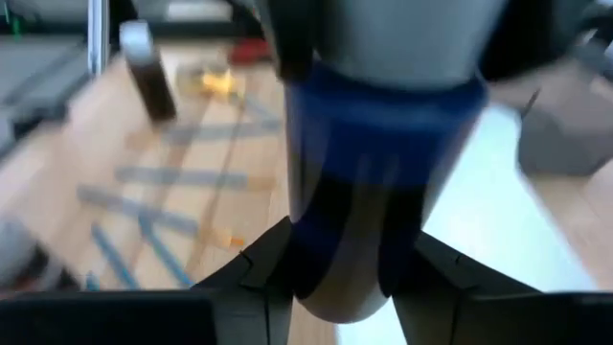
[request] Out of the point at 235,237 and the point at 523,158, which one is the farther away?
[reply] The point at 523,158.
[request] What distance separates the point at 147,221 from the point at 235,237, in inches?
[reply] 3.1 in.
[request] What distance is the point at 147,221 from the camera at, in inches?
[reply] 10.1 in.
[request] which one is more distant the point at 366,260 or the point at 276,141
[reply] The point at 276,141.
